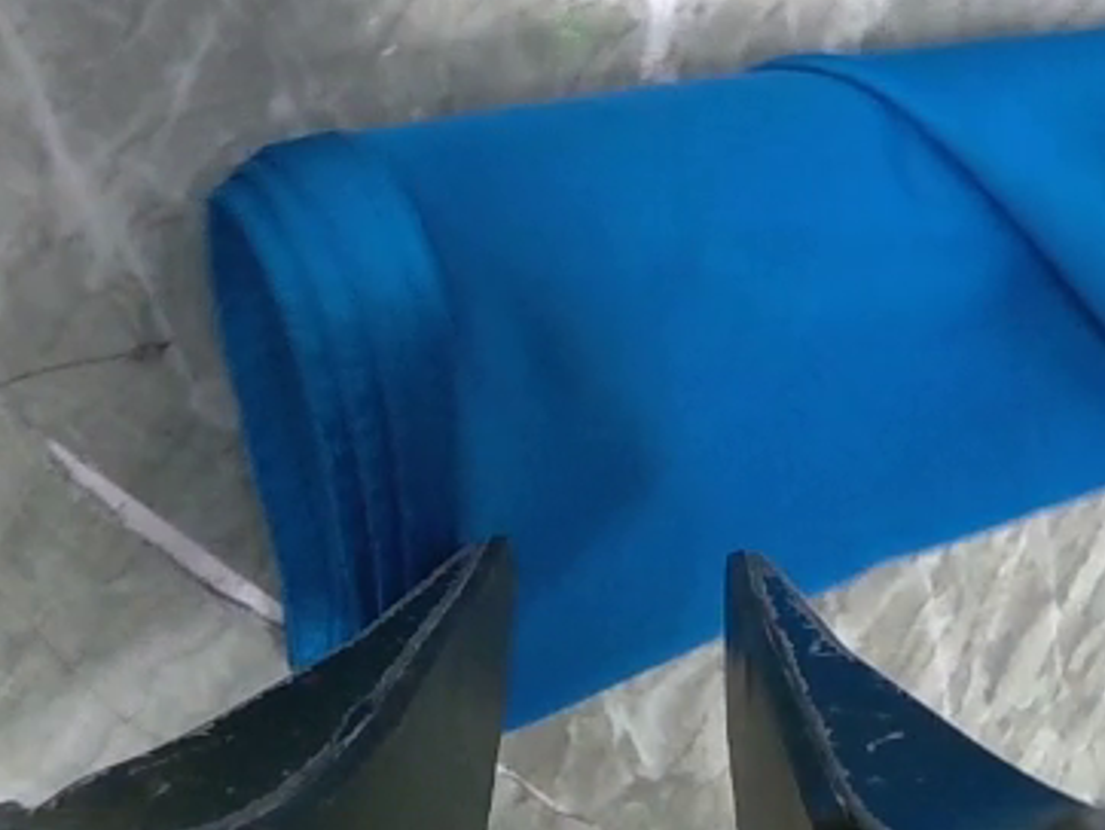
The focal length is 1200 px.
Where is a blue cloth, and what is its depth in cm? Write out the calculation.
Pixel: (819, 312)
Endpoints: (797, 59), (879, 559)
Size in the image = sqrt((879 - 797)^2 + (559 - 59)^2) = 507 px
True size ≈ 7.9 cm
Distance = focal length * true size / size in the image = 1200 * 7.9 / 507 = 18.7 cm
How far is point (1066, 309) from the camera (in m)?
0.206
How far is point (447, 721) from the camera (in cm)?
11.3
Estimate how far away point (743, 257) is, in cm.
16.7
